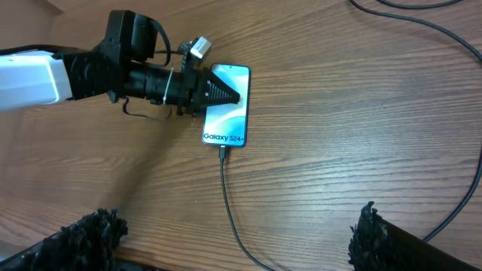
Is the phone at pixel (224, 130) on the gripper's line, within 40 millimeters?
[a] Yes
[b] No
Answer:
[b] No
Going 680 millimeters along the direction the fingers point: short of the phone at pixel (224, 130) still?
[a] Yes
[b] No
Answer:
[b] No
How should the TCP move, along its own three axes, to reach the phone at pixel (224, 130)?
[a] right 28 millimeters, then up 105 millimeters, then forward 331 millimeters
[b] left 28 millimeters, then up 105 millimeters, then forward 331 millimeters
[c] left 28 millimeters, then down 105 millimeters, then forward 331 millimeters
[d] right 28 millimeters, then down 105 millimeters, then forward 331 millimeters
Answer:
[c] left 28 millimeters, then down 105 millimeters, then forward 331 millimeters
